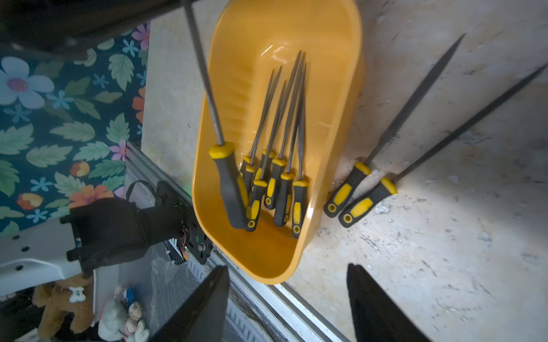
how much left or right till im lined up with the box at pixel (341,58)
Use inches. right 2.2
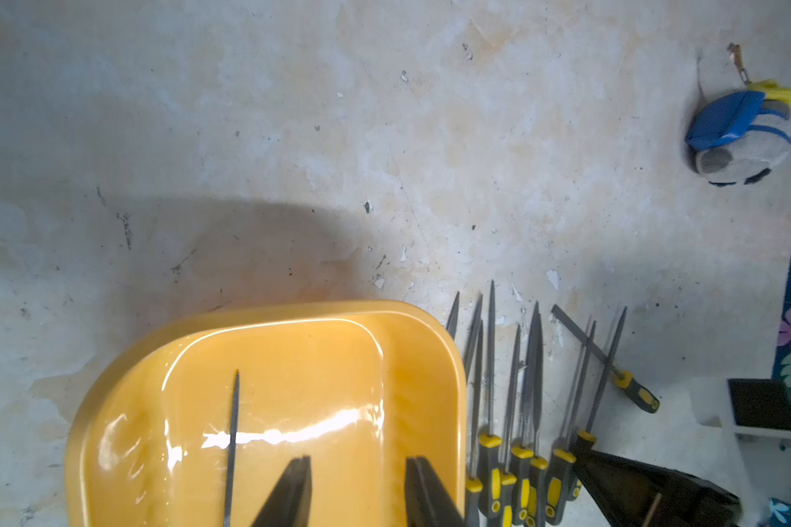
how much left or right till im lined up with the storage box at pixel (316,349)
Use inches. left 1.2
